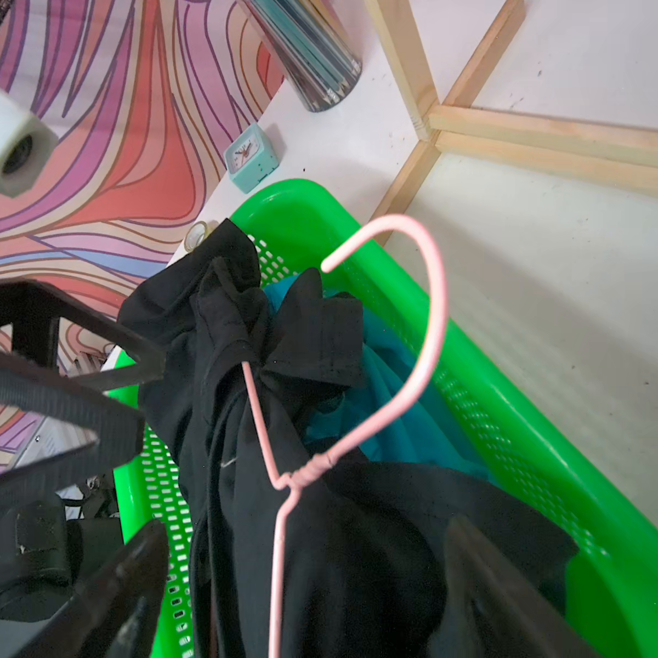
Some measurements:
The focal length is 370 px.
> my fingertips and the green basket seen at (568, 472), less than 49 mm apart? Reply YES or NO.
NO
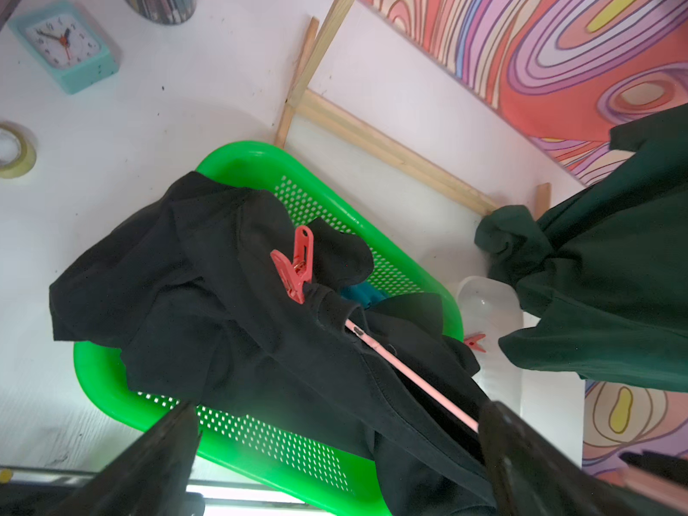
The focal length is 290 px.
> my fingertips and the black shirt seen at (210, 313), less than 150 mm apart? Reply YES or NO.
NO
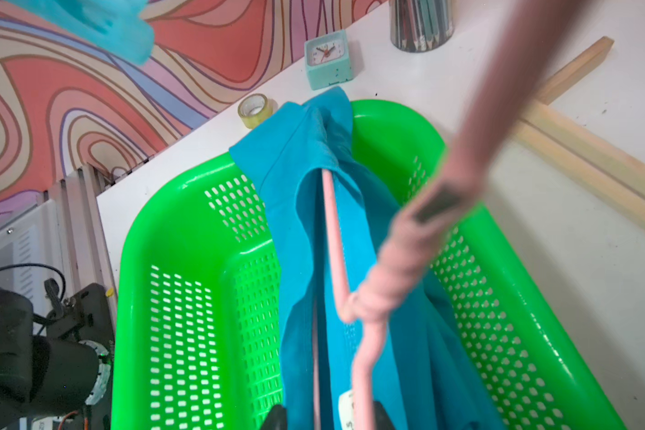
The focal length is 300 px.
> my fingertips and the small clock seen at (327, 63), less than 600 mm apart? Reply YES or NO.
YES
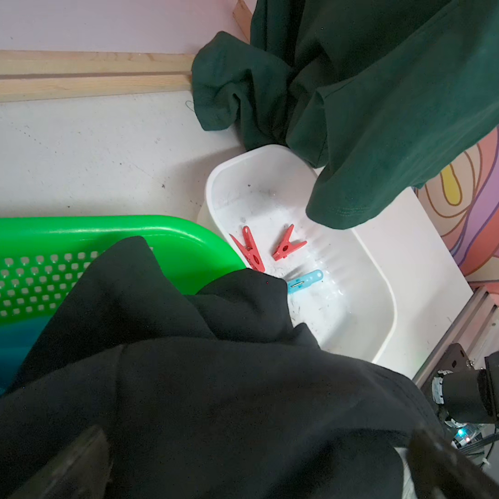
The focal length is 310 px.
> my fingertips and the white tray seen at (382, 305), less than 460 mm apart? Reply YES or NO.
YES
